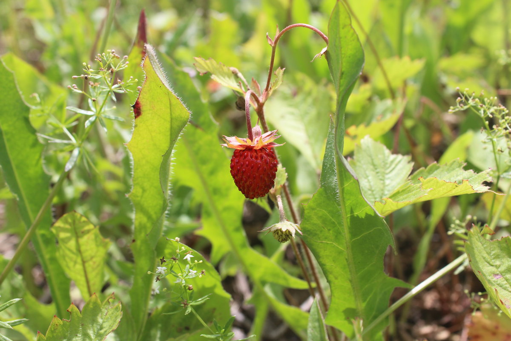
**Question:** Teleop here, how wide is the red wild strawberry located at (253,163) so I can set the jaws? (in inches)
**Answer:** 0.4 inches

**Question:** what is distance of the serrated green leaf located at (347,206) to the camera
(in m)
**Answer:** 0.170 metres

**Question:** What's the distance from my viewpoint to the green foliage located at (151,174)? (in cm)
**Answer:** 18.0 centimetres

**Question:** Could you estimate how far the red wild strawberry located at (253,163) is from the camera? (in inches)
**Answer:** 6.3 inches

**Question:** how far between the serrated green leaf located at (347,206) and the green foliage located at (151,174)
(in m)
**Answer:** 0.050 metres

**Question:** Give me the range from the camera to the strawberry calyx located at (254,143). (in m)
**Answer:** 0.162 metres

